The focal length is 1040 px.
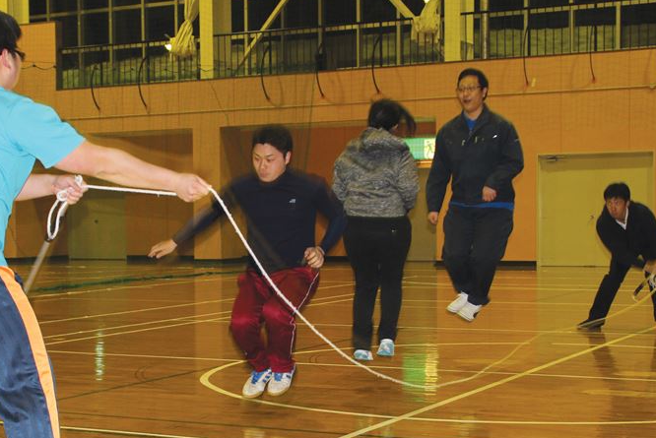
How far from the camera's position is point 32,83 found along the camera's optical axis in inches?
994

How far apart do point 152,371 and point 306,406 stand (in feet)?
6.11

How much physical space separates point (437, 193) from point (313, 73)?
1530 cm

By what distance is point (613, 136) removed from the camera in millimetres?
21061

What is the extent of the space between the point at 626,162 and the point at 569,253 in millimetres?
2239

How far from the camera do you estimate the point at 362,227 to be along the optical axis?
736cm

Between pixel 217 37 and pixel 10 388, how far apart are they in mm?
21789

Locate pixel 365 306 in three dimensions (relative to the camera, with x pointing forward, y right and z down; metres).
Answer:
(7.66, 0.28, 0.64)

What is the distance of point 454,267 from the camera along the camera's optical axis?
7.41 m

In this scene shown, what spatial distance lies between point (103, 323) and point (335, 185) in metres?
4.74

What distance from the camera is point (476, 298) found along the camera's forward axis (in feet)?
24.4

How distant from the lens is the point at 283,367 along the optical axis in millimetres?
6405

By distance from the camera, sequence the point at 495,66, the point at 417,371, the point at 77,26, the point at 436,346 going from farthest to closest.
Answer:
the point at 77,26
the point at 495,66
the point at 436,346
the point at 417,371

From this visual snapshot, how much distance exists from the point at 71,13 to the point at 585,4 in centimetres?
1381

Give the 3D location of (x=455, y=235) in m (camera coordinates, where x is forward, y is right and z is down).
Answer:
(7.41, 0.90, 0.12)

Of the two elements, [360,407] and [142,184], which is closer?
[142,184]

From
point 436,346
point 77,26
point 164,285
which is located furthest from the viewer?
point 77,26

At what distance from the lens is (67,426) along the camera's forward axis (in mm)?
5328

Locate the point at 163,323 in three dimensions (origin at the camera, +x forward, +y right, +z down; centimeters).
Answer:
(1118, -178, 113)

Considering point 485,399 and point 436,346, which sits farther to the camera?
point 436,346

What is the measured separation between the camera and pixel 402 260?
7.44m

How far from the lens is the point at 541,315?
38.9 feet

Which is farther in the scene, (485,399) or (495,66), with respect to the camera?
(495,66)
